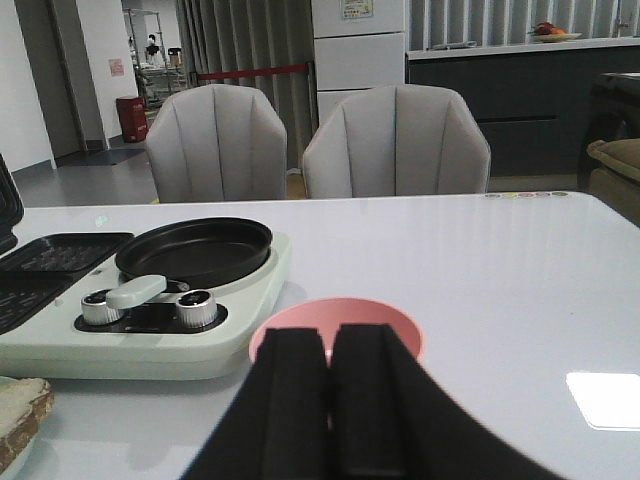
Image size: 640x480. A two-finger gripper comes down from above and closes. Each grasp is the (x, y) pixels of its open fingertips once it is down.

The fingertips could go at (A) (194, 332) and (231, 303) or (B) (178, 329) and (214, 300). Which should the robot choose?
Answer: B

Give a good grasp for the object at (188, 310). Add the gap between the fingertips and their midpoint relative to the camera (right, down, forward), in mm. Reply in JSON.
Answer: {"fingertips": [[163, 321], [229, 307]], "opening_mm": 54, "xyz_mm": [-101, 72, 415]}

